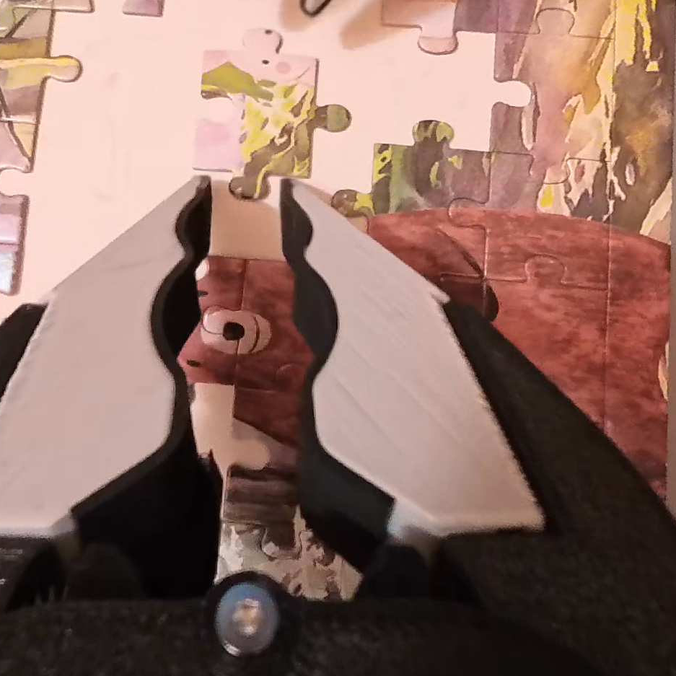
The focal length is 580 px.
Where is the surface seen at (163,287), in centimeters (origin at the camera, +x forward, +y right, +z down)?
(9.4, -3.0, -0.9)

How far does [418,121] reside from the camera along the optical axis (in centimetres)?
15.6

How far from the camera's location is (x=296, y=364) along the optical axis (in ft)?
0.514

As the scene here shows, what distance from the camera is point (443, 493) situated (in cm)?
7.3

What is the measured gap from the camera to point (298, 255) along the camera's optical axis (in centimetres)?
12.1

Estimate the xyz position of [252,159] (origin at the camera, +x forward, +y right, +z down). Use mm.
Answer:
(152, -24, -50)

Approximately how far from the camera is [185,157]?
15.0cm

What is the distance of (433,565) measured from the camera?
70 mm

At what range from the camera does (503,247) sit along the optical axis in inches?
6.30

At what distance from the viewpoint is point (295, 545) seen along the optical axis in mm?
159

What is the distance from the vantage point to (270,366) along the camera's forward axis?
15.6cm

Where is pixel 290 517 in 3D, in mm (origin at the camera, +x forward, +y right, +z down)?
(159, -14, 44)
